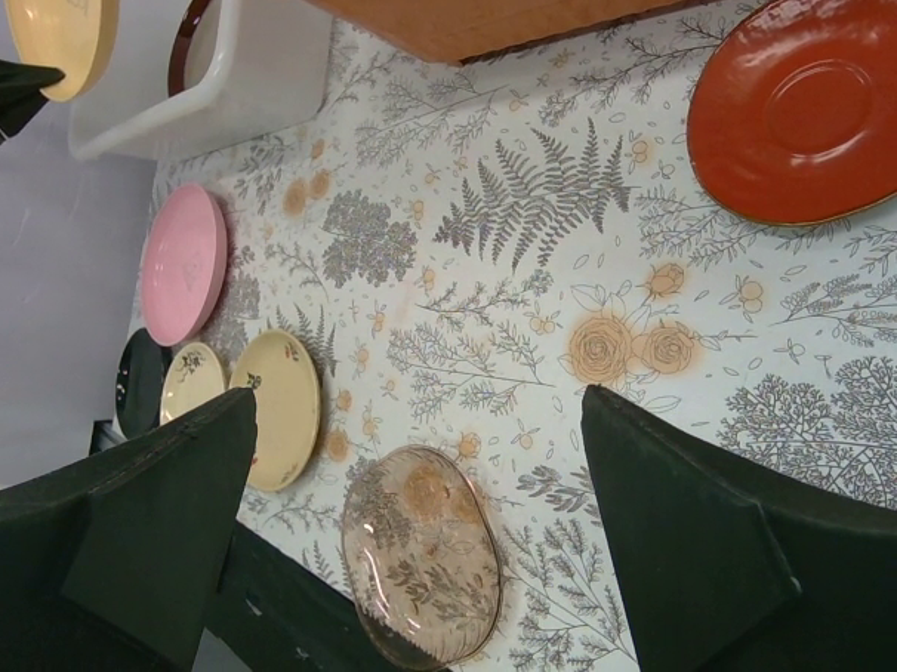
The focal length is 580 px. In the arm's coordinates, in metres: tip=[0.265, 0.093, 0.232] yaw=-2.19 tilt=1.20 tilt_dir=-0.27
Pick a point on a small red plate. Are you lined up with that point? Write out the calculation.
Small red plate: at (801, 102)
Spot straight below the gripper: (699, 417)
Gap right in the image ≈ 0.066 m
Gap up in the image ≈ 0.150 m
Image right, in the arm's axes = (cos(yaw), sin(yaw)) = (cos(-2.19), sin(-2.19)) = (-0.580, -0.814)
Image up, in the arm's axes = (-sin(yaw), cos(yaw)) = (0.814, -0.580)
Move = gap right × image right + gap up × image up = 0.066 × (-0.580, -0.814) + 0.150 × (0.814, -0.580) = (0.084, -0.141) m
Goal = tip + move = (0.265, 0.093) + (0.084, -0.141) = (0.349, -0.048) m
Length of the move = √(0.084² + (-0.141)²) = 0.164 m
Lined up (within 0.02 m)? 0.164 ≥ 0.02, so no
